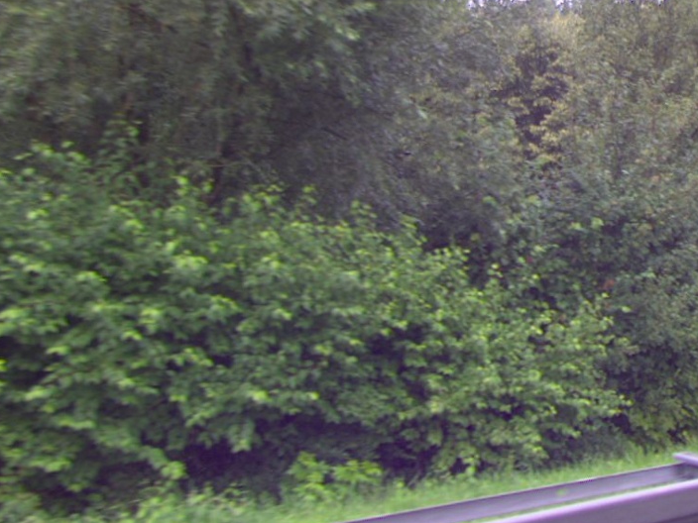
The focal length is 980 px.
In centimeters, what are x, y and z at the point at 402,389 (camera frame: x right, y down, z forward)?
(47, 108, 868)

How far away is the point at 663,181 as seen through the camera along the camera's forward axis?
9.66m

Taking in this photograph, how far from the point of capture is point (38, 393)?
23.7 ft

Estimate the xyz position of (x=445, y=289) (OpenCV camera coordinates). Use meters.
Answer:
(0.93, 0.26, 9.45)

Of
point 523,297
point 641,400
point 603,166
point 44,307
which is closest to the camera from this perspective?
point 44,307

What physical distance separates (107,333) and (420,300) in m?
2.83

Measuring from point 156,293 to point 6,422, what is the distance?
1318 millimetres

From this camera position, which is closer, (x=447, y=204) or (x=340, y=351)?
(x=340, y=351)

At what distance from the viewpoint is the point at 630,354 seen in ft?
33.2

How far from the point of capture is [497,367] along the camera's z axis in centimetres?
879

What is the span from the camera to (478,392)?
890 centimetres

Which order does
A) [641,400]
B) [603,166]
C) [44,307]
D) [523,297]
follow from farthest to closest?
1. [603,166]
2. [641,400]
3. [523,297]
4. [44,307]

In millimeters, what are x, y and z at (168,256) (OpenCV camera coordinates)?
(-1300, -35, 7696)

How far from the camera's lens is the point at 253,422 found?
8.00 metres

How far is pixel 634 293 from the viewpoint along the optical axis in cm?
978

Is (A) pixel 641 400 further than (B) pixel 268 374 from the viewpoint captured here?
Yes

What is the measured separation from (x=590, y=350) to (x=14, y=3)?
6.14 meters

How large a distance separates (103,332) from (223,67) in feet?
9.81

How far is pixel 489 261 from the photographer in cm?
967

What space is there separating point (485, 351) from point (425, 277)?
88 cm

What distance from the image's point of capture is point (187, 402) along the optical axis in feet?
25.1

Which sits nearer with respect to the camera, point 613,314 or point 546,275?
point 546,275

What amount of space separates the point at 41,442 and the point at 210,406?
1145 mm
